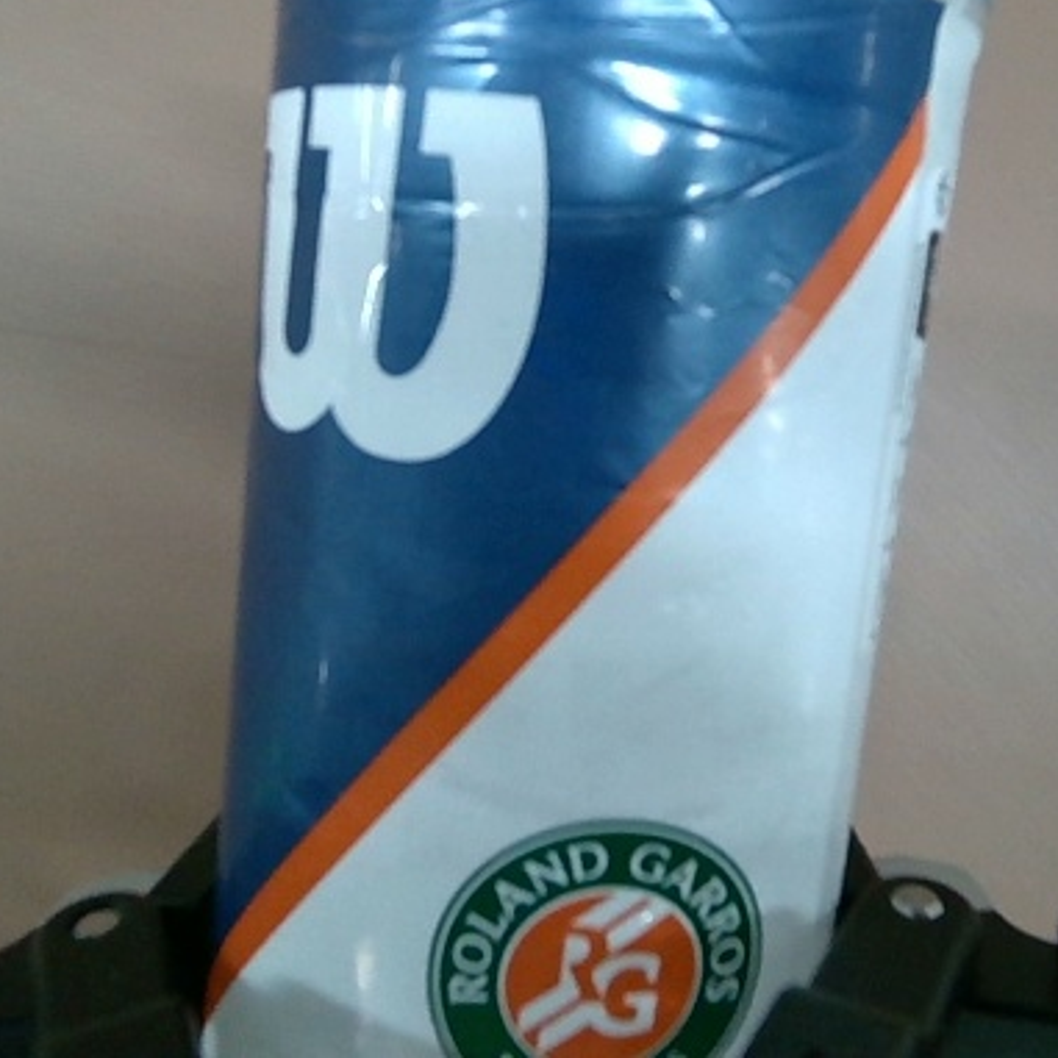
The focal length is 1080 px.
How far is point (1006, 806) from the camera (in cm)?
24.6
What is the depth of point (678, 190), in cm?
9.1
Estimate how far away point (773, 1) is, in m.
0.090
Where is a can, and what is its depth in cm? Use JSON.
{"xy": [587, 476], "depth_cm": 9.4}
